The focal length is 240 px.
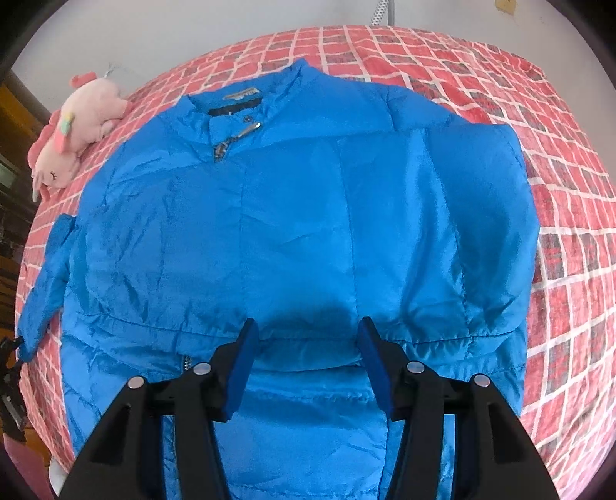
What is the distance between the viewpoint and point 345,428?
0.100 meters

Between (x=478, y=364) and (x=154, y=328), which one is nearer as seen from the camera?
(x=478, y=364)

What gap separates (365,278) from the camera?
131 millimetres

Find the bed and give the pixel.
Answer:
(570, 215)

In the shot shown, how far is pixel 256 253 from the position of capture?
5.84 inches

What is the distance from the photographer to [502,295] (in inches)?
3.97

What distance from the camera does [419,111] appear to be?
16.0 centimetres

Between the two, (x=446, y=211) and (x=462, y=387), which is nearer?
(x=462, y=387)

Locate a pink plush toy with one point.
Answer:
(72, 127)

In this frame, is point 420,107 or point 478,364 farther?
point 420,107

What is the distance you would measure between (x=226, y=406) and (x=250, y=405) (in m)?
0.057

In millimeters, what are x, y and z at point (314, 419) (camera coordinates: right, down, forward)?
(4, 83, 104)

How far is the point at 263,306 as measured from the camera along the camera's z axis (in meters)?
0.135

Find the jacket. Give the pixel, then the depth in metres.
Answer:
(300, 231), 0.148 metres

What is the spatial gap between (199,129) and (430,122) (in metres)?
0.220

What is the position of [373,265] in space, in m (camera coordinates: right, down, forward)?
(0.038, 0.002, 0.132)

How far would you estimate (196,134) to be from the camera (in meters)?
0.196

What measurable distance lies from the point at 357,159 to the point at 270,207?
71mm

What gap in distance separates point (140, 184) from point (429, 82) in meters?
0.348

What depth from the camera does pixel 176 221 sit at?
0.165 metres
